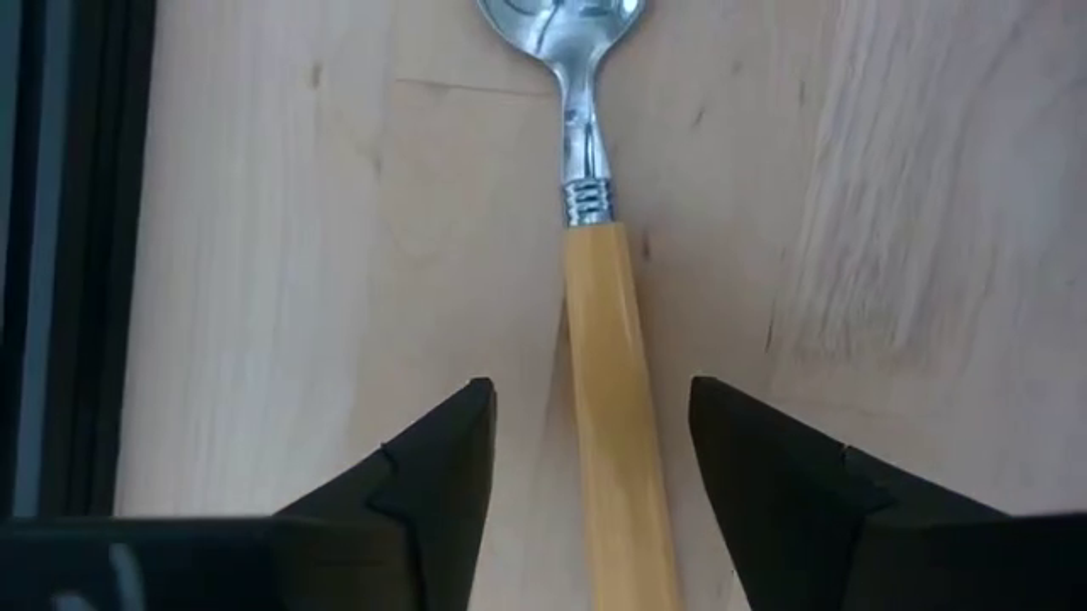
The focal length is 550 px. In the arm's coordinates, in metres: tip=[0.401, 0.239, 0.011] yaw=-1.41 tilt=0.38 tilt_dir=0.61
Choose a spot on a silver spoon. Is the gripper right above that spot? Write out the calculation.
Silver spoon: at (598, 323)
Where the gripper would land: (600, 402)
Error right in the picture ≈ 0.000 m
Error up in the picture ≈ 0.016 m
Picture right, in the arm's axes = (cos(yaw), sin(yaw)) = (cos(-1.41), sin(-1.41)) = (0.160, -0.987)
Picture up, in the arm's axes = (-sin(yaw), cos(yaw)) = (0.987, 0.160)
Move = error right × picture right + error up × picture up = 0.000 × (0.160, -0.987) + 0.016 × (0.987, 0.160) = (0.016, 0.003) m
Target = tip + move = (0.401, 0.239) + (0.016, 0.003) = (0.417, 0.242) m
Length of the move = √(0.016² + 0.003²) = 0.016 m
Lined up (within 0.02 m)? 0.016 < 0.02, so yes
